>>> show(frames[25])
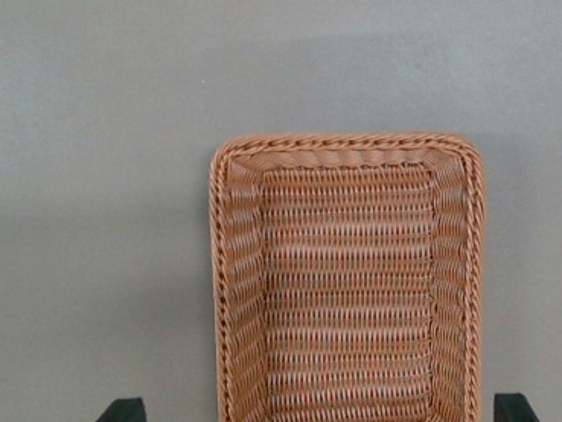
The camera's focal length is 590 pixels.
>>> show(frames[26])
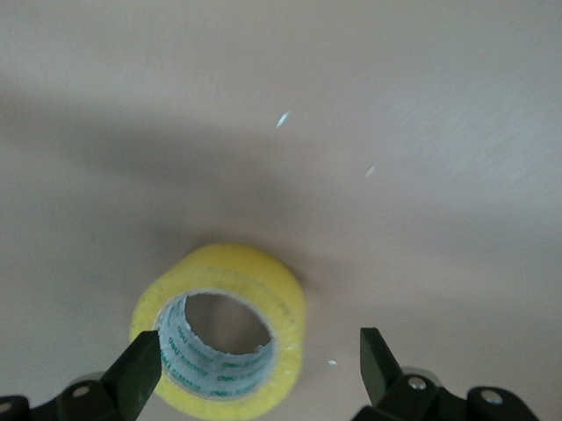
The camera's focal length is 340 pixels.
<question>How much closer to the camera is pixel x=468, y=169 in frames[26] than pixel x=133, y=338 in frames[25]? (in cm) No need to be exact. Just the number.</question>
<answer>42</answer>
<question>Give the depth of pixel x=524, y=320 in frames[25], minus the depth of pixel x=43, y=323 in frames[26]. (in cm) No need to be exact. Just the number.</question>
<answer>31</answer>
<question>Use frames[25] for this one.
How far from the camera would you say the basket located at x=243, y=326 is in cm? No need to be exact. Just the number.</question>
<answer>58</answer>
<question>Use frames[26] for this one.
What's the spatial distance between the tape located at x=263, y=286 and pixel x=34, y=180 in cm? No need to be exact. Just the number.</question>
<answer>19</answer>
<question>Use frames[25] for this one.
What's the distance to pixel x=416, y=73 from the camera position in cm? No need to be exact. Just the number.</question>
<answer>55</answer>
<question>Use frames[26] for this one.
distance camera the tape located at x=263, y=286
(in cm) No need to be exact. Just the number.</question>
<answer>19</answer>
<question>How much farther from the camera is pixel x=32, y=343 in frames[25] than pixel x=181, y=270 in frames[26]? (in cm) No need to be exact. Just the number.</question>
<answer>45</answer>
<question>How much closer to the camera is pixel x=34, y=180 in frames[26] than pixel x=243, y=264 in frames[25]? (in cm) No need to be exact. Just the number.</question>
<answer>33</answer>
